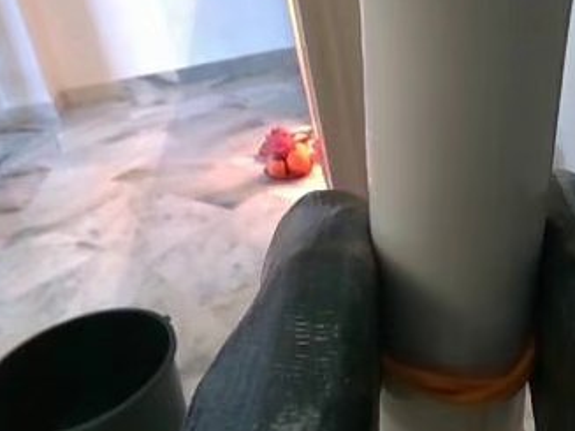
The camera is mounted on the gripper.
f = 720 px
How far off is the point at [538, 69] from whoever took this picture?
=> About 2.6 in.
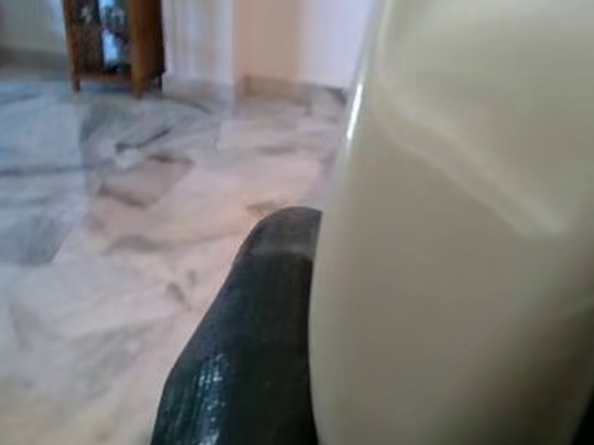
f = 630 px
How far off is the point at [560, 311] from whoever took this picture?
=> About 2.4 in.
